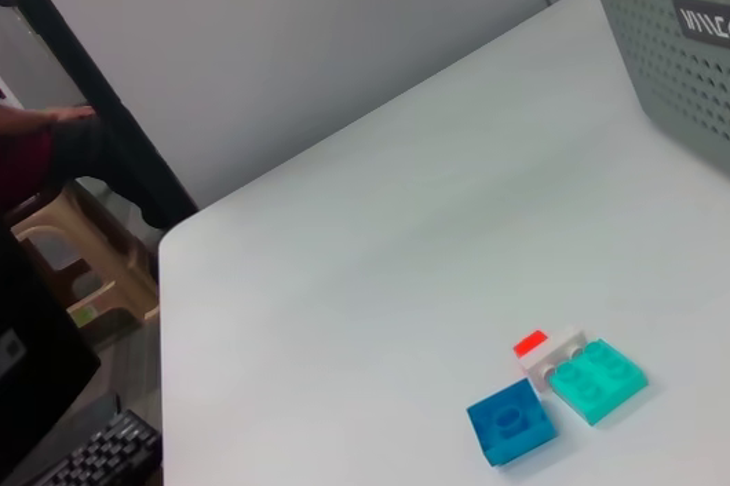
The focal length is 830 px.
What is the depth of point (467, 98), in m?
0.703
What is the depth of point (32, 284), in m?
0.797
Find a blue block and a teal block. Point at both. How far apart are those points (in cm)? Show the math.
Blue block: at (513, 428), depth ≈ 35.7 cm
Teal block: at (601, 383), depth ≈ 35.9 cm
Offset in the image plane ≈ 4.3 cm
Depth offset = 35.9 - 35.7 = 0.2 cm
Distance = √(offset in the image plane² + depth offset²) = √(4.3² + 0.2²) = 4.3 cm
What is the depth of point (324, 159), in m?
0.739
